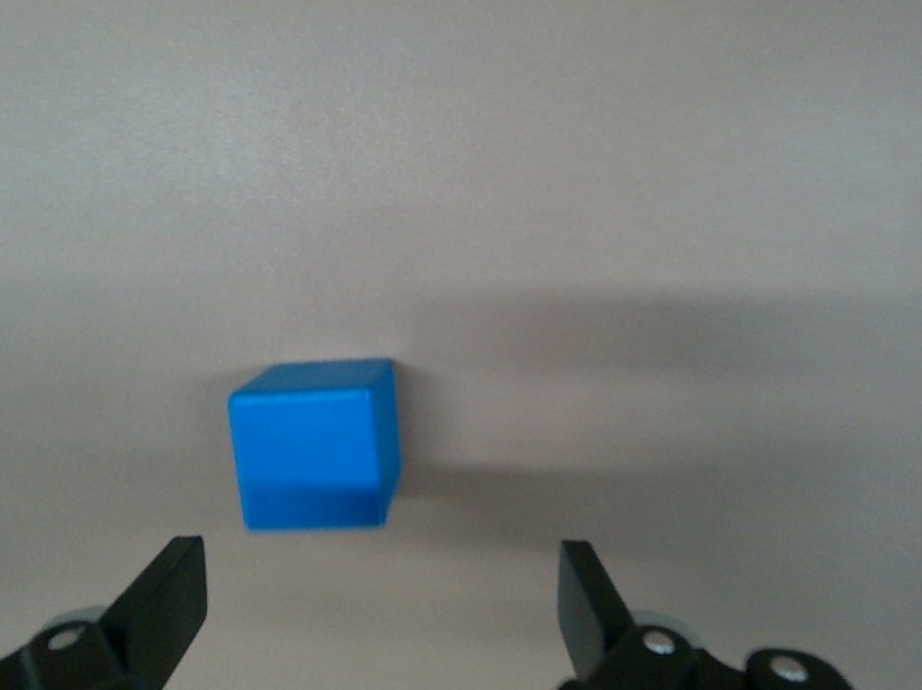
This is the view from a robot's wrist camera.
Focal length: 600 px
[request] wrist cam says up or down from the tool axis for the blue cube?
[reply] up
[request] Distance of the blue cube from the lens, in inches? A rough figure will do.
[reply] 8 in
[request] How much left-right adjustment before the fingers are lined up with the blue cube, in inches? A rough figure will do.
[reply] 1 in to the left
